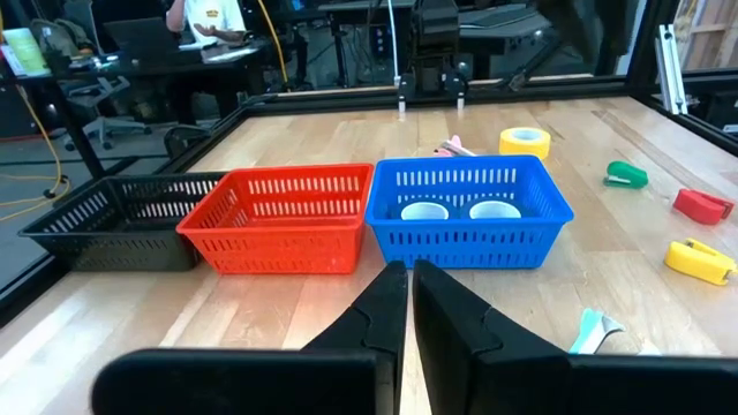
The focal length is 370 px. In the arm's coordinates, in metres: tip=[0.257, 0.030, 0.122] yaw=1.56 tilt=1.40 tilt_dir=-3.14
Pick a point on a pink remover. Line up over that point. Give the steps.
Pink remover: pixel (453, 146)
Going straight down, the gripper lands: below the picture
Offset right in the picture ≈ 0.086 m
Offset up in the picture ≈ 0.377 m
Picture right, in the arm's axes = (cos(yaw), sin(yaw)) = (cos(1.56), sin(1.56)) = (0.011, 1.000)
Picture up, in the arm's axes = (-sin(yaw), cos(yaw)) = (-1.000, 0.011)
Move = offset right × picture right + offset up × picture up = 0.086 × (0.011, 1.000) + 0.377 × (-1.000, 0.011) = (-0.376, 0.090) m
Goal = tip + move = (0.257, 0.030) + (-0.376, 0.090) = (-0.119, 0.120) m
Length of the move = √((-0.376)² + 0.090²) = 0.387 m
Already lined up (within 0.02 m)? 0.387 ≥ 0.02, so no
